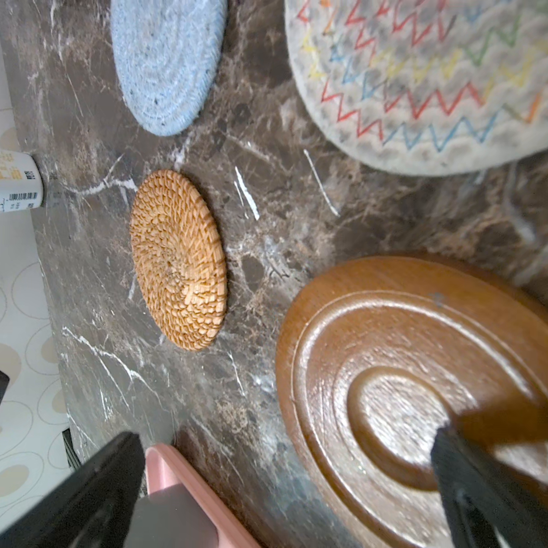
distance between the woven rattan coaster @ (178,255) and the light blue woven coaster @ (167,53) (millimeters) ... 98
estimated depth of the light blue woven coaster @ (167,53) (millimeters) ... 153
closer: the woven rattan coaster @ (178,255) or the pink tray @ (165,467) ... woven rattan coaster
